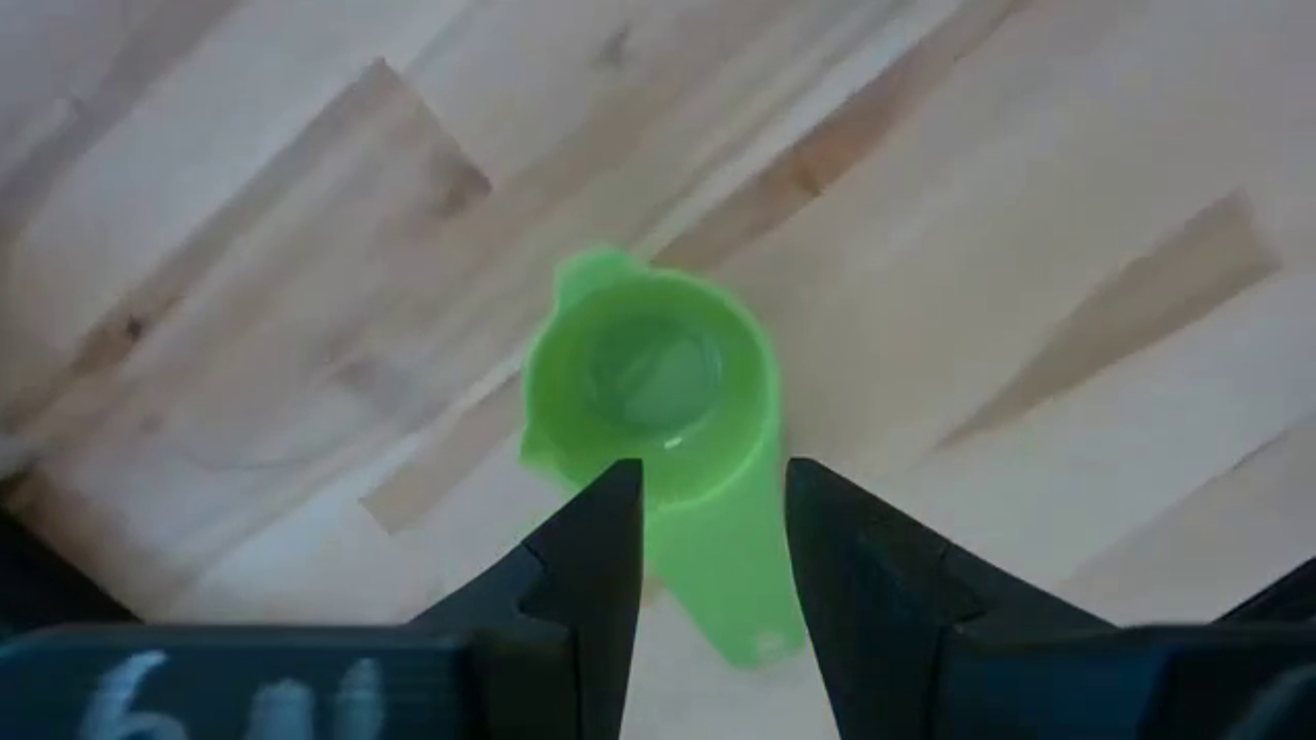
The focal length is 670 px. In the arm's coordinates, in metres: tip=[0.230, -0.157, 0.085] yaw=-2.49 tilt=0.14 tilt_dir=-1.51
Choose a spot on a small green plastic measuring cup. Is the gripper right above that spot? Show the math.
Small green plastic measuring cup: at (650, 366)
Going straight down, the gripper lands at: (675, 374)
Gap right in the image ≈ -0.007 m
Gap up in the image ≈ 0.003 m
Image right, in the arm's axes = (cos(yaw), sin(yaw)) = (cos(-2.49), sin(-2.49)) = (-0.795, -0.606)
Image up, in the arm's axes = (-sin(yaw), cos(yaw)) = (0.606, -0.795)
Move = gap right · image right + gap up · image up = -0.007 · (-0.795, -0.606) + 0.003 · (0.606, -0.795) = (0.007, 0.002) m
Goal = tip + move = (0.230, -0.157) + (0.007, 0.002) = (0.237, -0.155) m
Length of the move = √(0.007² + 0.002²) = 0.007 m
Lined up (within 0.02 m)? 0.007 < 0.02, so yes
